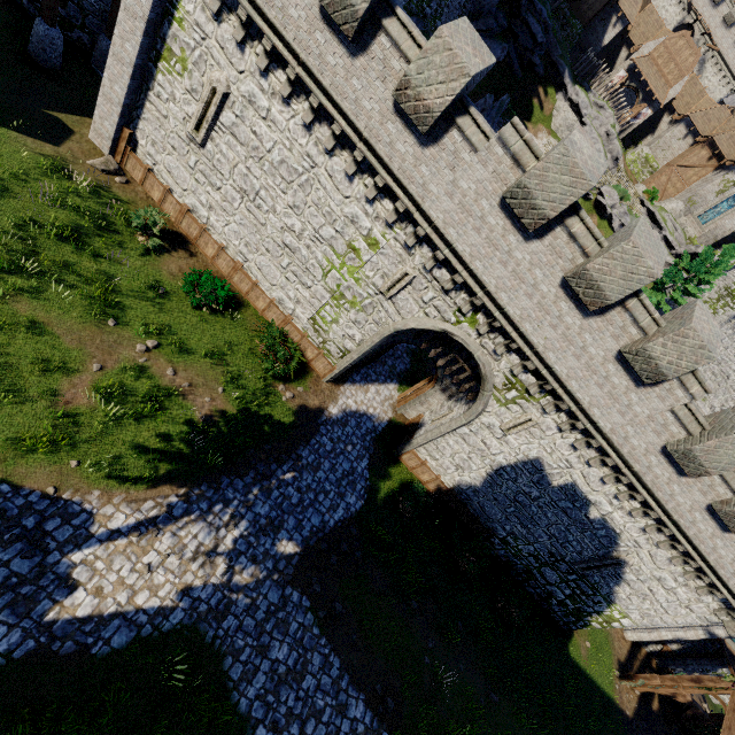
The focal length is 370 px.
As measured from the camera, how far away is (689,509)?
13.4 meters

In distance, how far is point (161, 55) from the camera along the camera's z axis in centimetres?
1242

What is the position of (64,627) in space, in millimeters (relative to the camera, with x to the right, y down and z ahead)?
(-6607, 5679, 8023)

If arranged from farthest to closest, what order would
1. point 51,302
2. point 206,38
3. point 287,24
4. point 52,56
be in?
point 52,56 → point 206,38 → point 51,302 → point 287,24

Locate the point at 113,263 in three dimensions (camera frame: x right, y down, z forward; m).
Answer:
(-8.90, -3.63, 12.85)

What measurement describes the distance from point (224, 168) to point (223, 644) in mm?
15336

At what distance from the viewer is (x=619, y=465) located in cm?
1361

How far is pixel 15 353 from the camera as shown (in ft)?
32.1

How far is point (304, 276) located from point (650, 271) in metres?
11.3

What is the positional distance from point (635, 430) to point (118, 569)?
16.0 m

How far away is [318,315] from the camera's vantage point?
15492mm

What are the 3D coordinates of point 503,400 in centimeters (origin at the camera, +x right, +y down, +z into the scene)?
(533, 128, 1441)

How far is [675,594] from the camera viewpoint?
53.5ft

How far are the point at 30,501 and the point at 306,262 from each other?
10823 mm

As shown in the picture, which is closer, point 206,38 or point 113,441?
point 113,441

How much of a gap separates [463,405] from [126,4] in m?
18.4

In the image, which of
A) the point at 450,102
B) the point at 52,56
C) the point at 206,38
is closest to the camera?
the point at 450,102

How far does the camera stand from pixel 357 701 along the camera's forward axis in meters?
10.7

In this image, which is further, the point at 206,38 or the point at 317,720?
the point at 206,38

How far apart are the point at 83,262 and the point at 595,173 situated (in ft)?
51.0

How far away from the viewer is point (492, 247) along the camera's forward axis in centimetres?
1128

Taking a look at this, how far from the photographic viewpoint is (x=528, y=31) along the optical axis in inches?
1252
